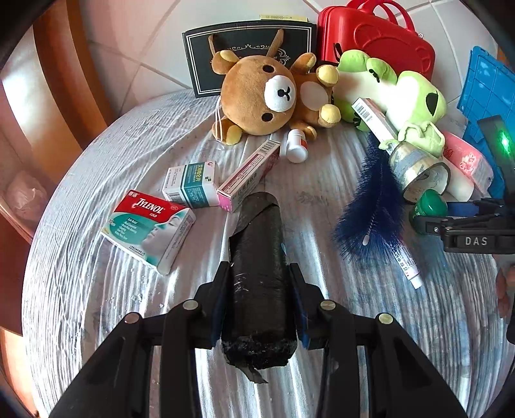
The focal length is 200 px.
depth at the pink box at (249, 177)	0.200 meters
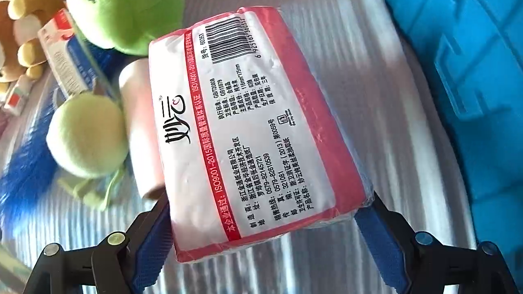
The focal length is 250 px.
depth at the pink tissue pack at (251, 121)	0.092 meters
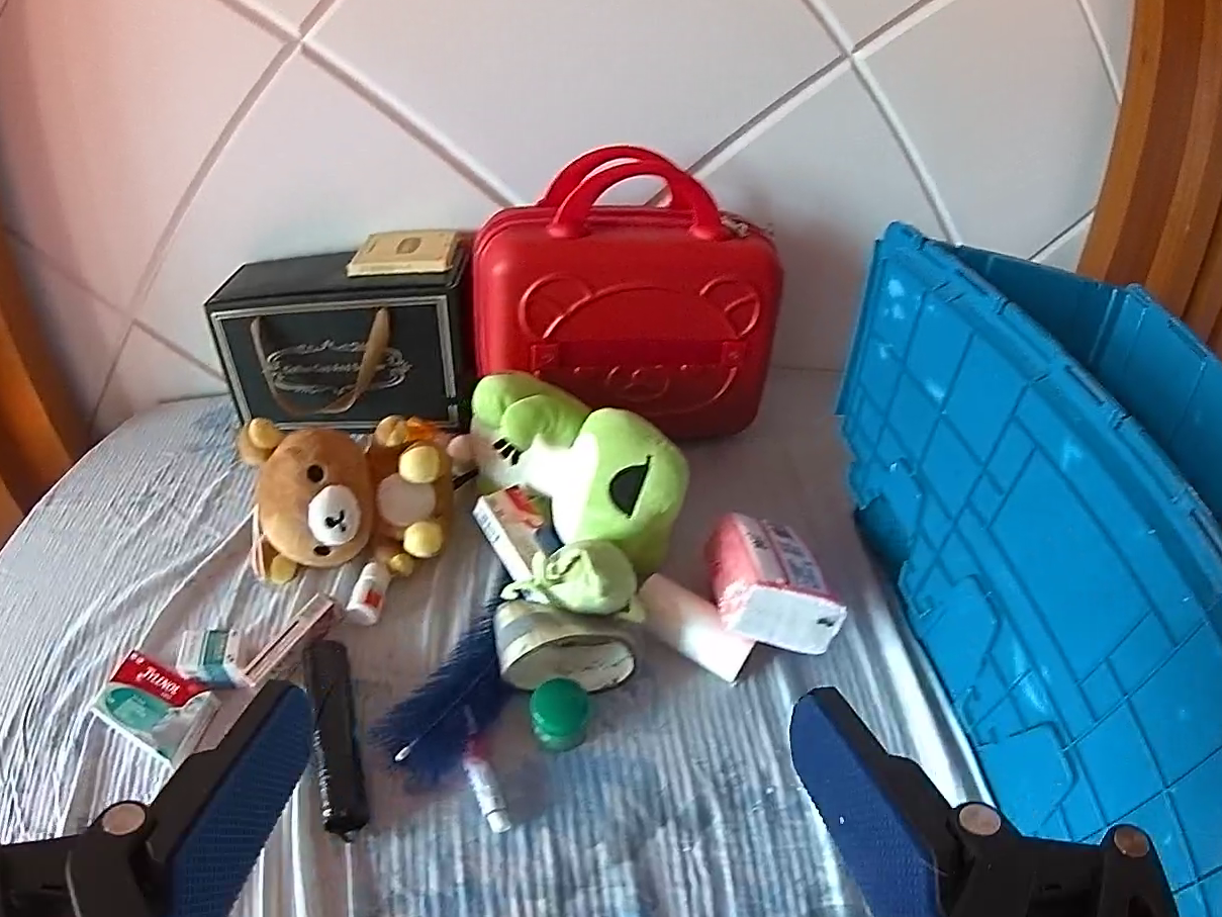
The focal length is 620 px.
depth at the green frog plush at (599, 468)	0.458 meters
